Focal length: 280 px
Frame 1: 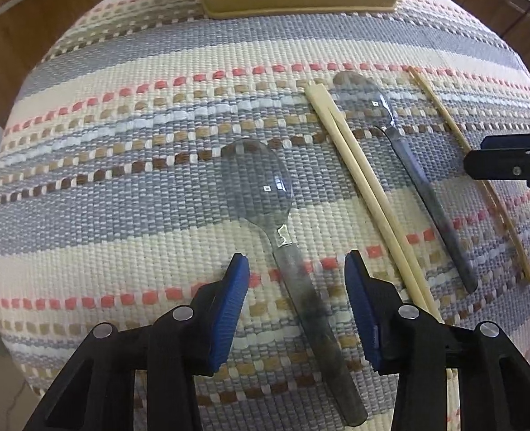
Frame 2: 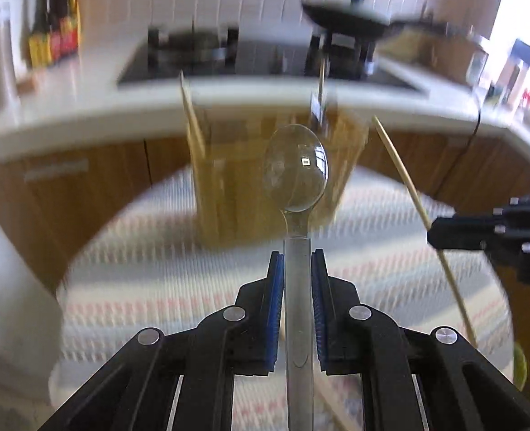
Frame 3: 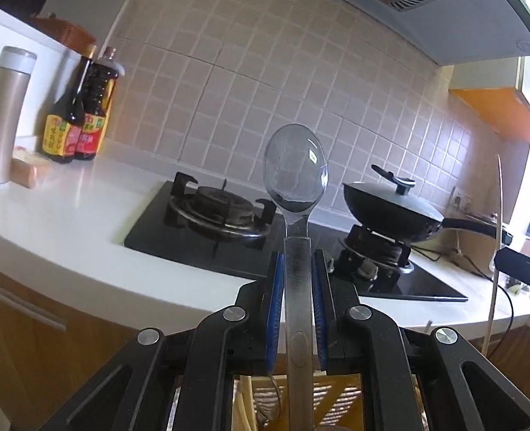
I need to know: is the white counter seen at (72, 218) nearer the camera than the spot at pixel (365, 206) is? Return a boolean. true
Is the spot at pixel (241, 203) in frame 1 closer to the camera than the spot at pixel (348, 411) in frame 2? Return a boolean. true
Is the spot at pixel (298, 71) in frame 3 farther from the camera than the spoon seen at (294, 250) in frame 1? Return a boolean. true
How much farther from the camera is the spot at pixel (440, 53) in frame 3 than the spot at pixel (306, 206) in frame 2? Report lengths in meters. 0.634 metres
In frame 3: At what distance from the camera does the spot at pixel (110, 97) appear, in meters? 0.614 metres
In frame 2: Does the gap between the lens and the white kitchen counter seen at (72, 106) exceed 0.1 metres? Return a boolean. true
